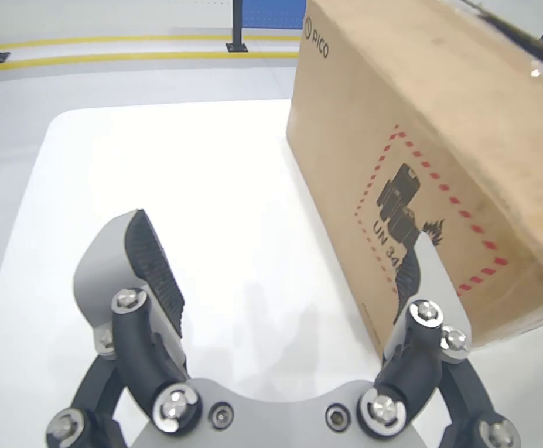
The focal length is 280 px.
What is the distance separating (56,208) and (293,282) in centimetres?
24.8

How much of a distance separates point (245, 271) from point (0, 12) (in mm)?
2250

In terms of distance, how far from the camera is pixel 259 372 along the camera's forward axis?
209 millimetres

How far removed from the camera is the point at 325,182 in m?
0.272

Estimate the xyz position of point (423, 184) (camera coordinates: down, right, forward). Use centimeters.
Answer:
(-2.2, 8.2, 14.9)

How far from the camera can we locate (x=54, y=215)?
271mm

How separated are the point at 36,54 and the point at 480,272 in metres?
2.343

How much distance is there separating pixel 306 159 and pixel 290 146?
61mm

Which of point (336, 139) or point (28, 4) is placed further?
point (28, 4)

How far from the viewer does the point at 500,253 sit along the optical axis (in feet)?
0.367

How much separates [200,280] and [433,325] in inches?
7.99

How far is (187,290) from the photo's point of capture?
242 millimetres

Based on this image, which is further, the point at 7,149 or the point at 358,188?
the point at 7,149

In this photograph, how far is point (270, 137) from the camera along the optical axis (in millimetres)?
377

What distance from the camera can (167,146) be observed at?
1.139ft

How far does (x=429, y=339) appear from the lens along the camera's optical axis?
75 mm

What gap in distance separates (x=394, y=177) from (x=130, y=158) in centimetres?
29.2

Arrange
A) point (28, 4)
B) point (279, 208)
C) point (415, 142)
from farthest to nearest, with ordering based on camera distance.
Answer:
point (28, 4) > point (279, 208) > point (415, 142)

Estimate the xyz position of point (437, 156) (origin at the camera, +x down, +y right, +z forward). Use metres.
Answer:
(-0.034, 0.083, 0.136)

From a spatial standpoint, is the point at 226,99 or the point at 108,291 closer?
the point at 108,291

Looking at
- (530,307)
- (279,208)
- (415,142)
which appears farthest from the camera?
(279,208)

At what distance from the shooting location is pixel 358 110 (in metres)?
0.198

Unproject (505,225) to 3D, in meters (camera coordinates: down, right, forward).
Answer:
(0.001, 0.095, 0.108)
